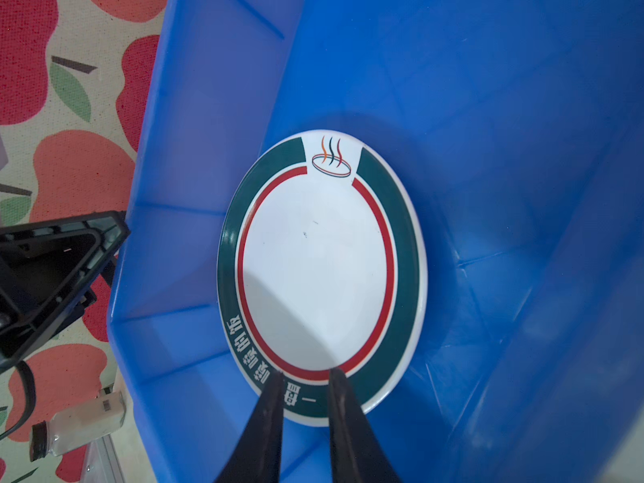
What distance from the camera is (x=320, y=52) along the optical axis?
206 mm

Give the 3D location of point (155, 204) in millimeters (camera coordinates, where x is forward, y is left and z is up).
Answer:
(198, 128, 27)

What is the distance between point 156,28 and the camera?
0.383 meters

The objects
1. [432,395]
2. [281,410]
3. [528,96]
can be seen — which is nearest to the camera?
[281,410]

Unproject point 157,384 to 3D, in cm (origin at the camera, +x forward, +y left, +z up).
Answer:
(19.0, 11.8, -9.6)

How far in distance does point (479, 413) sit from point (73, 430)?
52.9cm

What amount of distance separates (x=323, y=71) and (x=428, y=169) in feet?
0.368

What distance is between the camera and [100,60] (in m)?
0.348

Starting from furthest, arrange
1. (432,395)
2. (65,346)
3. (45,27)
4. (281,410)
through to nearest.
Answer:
(65,346) → (45,27) → (432,395) → (281,410)

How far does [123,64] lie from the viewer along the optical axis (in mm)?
368

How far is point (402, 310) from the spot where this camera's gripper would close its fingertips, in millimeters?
72

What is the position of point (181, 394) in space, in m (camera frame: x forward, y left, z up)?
(0.193, 0.102, -0.103)

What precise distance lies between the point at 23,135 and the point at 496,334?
0.530m

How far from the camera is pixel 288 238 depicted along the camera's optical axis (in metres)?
0.206

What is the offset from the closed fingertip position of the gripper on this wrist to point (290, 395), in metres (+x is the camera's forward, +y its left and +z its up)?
(0.093, 0.015, -0.052)

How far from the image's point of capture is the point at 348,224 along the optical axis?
0.582ft

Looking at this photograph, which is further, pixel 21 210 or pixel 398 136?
pixel 21 210

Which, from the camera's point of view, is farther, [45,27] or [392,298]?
[45,27]

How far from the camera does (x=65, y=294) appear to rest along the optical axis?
14.0 centimetres

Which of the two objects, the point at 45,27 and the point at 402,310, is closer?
the point at 402,310

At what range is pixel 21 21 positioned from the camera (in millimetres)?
285

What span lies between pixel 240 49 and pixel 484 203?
19.1cm

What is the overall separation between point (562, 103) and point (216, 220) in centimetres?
23.8

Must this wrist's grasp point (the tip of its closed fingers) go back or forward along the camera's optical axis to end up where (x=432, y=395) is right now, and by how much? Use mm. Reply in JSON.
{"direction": "forward", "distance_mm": 59}

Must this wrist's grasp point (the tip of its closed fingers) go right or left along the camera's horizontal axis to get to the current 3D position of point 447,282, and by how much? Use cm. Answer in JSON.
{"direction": "right", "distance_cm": 7.4}

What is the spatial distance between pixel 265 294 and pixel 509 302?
16.1cm

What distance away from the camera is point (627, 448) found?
4.60 inches
